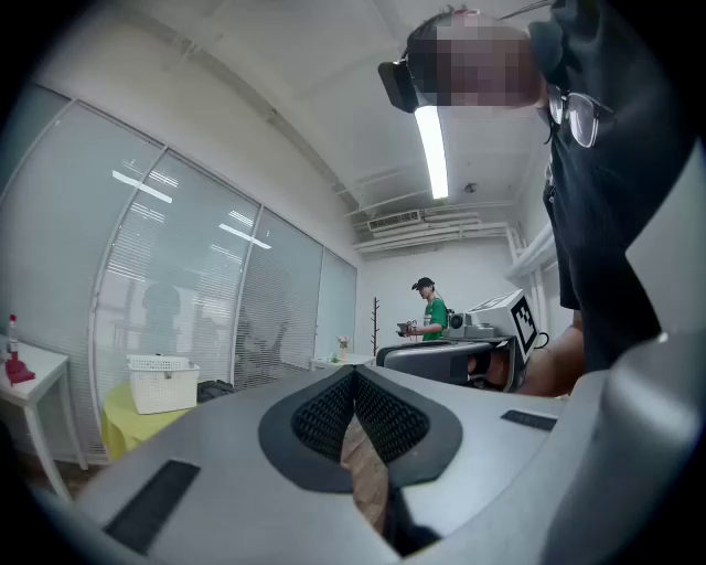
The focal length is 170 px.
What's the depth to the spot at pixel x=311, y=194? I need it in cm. 224.8cm
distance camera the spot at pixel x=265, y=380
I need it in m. 1.394m
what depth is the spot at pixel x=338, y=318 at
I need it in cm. 256.2cm
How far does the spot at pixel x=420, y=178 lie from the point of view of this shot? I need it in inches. 88.9in
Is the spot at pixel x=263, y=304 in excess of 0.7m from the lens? yes
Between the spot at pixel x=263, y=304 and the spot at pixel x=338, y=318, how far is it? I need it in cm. 128.3cm
